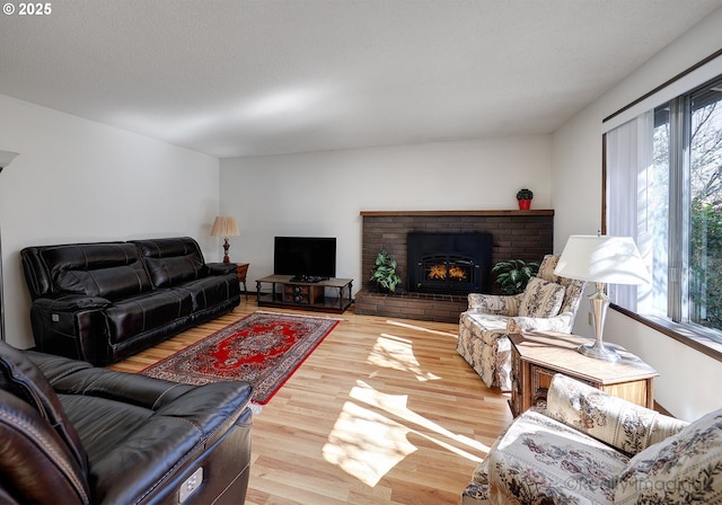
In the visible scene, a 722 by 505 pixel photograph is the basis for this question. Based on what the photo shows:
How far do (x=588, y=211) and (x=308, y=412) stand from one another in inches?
130

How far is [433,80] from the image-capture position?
2.56m

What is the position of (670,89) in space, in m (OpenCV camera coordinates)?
(2.09, -1.10, 2.03)

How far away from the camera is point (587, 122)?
3.15m

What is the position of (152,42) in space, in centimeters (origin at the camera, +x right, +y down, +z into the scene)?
(-141, -143, 203)

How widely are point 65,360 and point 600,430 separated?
2.62 m

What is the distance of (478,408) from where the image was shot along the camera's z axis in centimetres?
212

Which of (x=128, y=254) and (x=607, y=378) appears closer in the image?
(x=607, y=378)

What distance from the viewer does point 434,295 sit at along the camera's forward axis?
172 inches

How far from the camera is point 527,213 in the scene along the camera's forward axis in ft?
13.4

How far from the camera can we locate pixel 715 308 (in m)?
1.84

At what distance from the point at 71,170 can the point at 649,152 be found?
5.53 metres

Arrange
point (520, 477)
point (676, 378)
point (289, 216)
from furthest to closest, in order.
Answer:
point (289, 216), point (676, 378), point (520, 477)

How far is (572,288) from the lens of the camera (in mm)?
2404

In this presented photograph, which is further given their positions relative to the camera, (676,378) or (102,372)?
(676,378)

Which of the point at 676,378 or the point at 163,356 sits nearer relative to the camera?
the point at 676,378

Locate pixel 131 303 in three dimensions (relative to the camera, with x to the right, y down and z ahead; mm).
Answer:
(-2223, 497, 2902)

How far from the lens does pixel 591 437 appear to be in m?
1.19

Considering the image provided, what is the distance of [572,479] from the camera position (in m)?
0.94

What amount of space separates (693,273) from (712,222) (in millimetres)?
349

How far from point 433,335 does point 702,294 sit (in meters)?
2.24

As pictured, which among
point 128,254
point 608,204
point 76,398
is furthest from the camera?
point 128,254

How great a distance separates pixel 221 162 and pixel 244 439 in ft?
17.7
